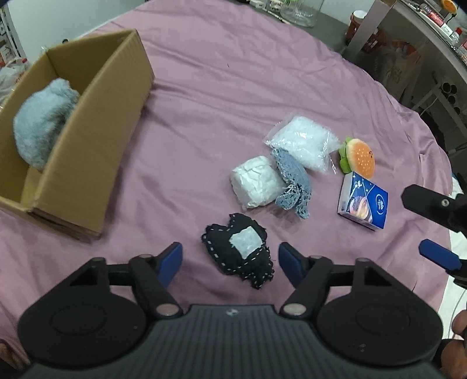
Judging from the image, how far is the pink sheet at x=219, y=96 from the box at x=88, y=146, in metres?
approximately 0.176 m
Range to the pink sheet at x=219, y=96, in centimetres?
approximately 25.5 cm
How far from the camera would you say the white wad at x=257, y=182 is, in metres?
approximately 0.184 m
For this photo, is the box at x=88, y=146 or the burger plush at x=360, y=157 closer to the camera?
the box
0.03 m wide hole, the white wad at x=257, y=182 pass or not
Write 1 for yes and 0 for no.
0
